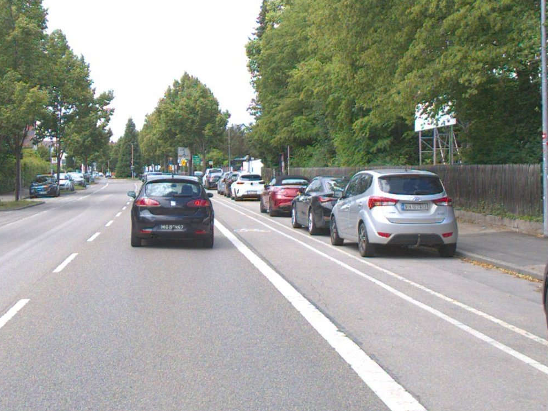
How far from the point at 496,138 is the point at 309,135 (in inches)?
1187

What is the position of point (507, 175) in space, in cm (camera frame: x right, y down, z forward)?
(567, -70, 2239)

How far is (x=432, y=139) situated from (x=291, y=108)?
62.5 ft

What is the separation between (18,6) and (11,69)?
272cm

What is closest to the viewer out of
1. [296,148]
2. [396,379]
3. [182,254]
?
[396,379]

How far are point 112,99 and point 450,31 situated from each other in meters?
50.0

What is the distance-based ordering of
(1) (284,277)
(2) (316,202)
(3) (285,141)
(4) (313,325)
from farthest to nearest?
(3) (285,141)
(2) (316,202)
(1) (284,277)
(4) (313,325)

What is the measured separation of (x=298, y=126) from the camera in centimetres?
5330

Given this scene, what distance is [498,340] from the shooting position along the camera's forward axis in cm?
861

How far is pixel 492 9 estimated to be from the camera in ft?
67.9

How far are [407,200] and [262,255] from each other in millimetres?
2852

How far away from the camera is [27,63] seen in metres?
39.6

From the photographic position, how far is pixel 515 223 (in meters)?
21.6

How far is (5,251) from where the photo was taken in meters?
17.3

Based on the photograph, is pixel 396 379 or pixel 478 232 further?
pixel 478 232

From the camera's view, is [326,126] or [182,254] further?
[326,126]

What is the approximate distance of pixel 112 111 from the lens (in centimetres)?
6876

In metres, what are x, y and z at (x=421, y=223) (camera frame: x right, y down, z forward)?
(2.69, 0.31, 16.73)

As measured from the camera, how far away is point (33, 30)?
37.7 metres

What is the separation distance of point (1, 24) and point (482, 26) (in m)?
24.4

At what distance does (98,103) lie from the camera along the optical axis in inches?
2707

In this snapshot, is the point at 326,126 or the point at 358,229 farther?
the point at 326,126

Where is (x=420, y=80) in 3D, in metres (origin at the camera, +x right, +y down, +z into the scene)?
(3.41, -2.80, 21.21)
